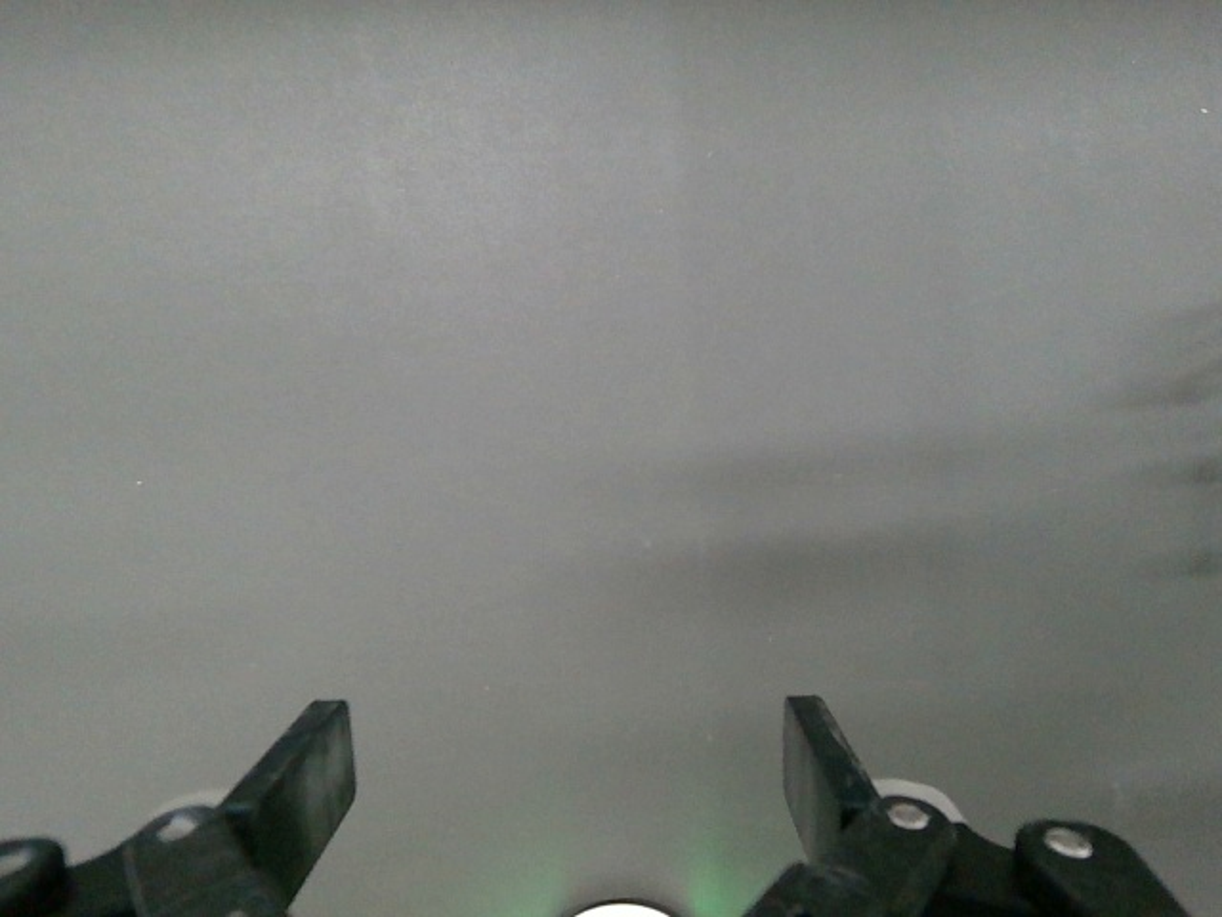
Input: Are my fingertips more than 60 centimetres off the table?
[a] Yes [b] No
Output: b
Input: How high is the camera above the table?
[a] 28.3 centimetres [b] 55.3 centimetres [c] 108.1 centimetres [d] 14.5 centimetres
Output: b
